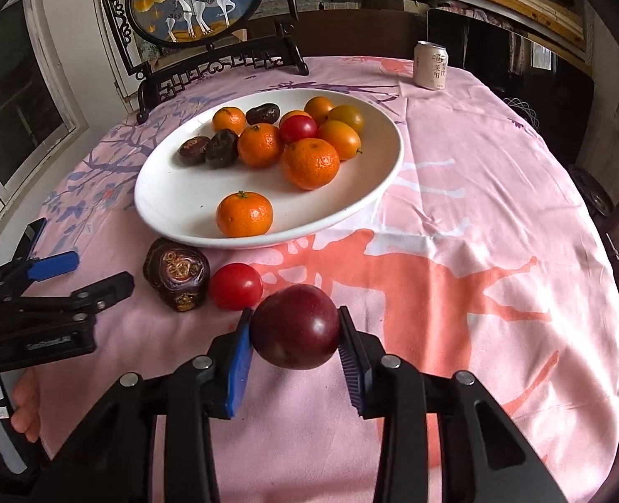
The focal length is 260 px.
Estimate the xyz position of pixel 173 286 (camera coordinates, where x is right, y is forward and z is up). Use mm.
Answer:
(-83, 140, -21)

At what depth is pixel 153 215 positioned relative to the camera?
0.577 ft

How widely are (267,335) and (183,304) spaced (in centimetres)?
7.5

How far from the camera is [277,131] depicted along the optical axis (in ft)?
0.687

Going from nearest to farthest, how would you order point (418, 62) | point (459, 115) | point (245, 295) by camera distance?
point (245, 295) < point (459, 115) < point (418, 62)

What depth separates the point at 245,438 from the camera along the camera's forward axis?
10.8cm

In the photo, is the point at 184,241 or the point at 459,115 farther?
the point at 459,115

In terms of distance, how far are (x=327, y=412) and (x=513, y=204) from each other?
0.755ft

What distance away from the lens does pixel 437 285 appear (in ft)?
0.483

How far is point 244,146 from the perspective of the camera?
20.9 cm

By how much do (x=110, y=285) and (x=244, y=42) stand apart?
1.821 ft

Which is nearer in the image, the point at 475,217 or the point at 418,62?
the point at 475,217

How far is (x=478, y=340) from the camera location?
0.399ft

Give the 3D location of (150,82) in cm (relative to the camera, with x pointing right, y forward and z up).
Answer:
(-36.0, 40.5, 38.9)

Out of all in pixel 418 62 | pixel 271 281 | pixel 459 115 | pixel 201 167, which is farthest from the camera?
pixel 418 62

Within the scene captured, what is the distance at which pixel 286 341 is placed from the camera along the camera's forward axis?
97mm

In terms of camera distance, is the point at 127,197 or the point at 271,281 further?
the point at 127,197

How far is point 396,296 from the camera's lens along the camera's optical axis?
149mm

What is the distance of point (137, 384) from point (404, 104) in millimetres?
391

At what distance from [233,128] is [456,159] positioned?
245 mm

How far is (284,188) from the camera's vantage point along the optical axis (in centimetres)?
20.9

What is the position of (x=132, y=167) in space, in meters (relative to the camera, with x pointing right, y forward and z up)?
(-0.256, 0.291, 0.123)

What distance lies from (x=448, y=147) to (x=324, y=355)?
0.832 ft
